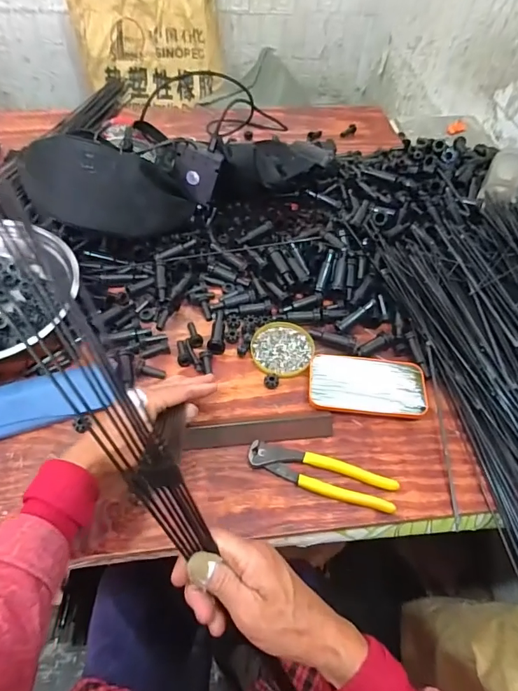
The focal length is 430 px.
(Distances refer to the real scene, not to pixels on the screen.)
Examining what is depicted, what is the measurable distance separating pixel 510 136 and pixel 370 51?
1.02m

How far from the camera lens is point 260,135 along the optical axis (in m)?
0.92

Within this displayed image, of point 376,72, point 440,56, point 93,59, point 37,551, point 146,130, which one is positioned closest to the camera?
point 37,551

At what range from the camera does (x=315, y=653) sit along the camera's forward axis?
1.042 ft

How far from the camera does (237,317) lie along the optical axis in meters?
0.61

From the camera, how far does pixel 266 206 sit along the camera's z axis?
0.78 metres

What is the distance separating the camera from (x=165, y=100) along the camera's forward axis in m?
1.50

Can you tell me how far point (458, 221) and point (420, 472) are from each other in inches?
16.88

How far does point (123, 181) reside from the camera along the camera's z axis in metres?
0.62

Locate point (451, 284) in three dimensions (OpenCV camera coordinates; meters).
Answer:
(0.276, -0.088, 0.623)

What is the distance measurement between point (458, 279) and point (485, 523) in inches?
12.99

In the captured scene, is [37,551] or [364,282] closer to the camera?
[37,551]

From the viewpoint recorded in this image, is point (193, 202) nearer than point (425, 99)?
Yes

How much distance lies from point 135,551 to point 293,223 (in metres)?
0.55

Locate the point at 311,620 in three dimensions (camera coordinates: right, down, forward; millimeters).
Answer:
(39, 207, 326)

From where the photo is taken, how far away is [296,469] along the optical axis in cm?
49.0

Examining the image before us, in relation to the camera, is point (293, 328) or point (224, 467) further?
point (293, 328)

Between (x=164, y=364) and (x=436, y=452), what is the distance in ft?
1.17

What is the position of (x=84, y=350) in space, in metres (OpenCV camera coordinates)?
(-0.220, 0.007, 0.550)

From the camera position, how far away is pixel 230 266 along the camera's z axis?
66.9cm

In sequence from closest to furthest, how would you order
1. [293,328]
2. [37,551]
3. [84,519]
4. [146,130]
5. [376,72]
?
[37,551] → [84,519] → [293,328] → [146,130] → [376,72]

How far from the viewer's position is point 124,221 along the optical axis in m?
0.64

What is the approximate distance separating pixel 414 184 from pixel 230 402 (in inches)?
20.99
